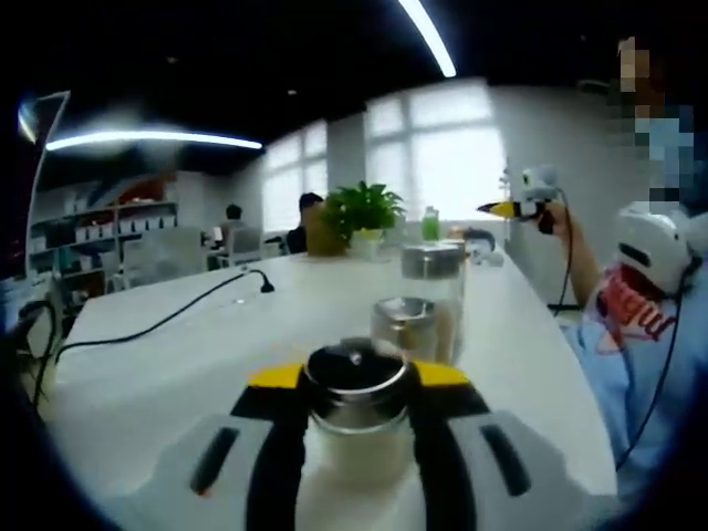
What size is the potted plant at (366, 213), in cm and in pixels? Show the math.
Actual size ≈ 28.3 cm
Endpoints: (340, 188), (383, 230)
Apparent size = √((383 - 340)² + (230 - 188)²) = 60 px
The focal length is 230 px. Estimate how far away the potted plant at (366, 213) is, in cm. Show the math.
Depth = focal length × actual size / apparent size = 230 × 28.3 / 60 = 108.5 cm
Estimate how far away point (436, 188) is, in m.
2.416
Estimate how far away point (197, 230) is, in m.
1.174
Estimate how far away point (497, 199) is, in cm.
206.5
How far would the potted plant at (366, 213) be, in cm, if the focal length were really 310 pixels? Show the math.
Depth = focal length × actual size / apparent size = 310 × 28.3 / 60 = 146.2 cm
